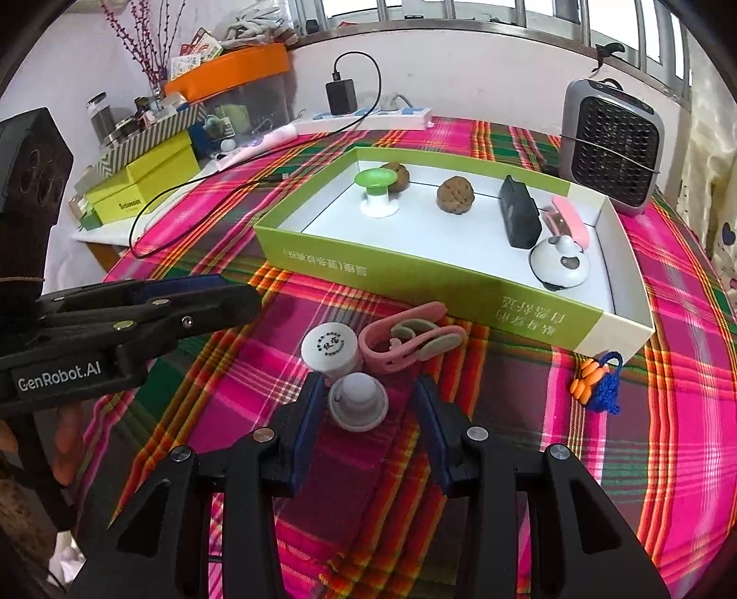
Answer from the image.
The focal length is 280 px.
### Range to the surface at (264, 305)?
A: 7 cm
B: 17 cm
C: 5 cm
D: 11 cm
B

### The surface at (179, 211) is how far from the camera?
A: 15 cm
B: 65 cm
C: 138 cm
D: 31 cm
D

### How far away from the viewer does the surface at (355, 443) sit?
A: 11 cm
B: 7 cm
A

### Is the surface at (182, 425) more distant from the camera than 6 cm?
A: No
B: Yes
B

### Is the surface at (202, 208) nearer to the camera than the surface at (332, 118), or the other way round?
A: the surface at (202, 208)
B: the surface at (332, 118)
A

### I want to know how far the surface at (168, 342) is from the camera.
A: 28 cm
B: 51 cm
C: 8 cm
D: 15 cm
C

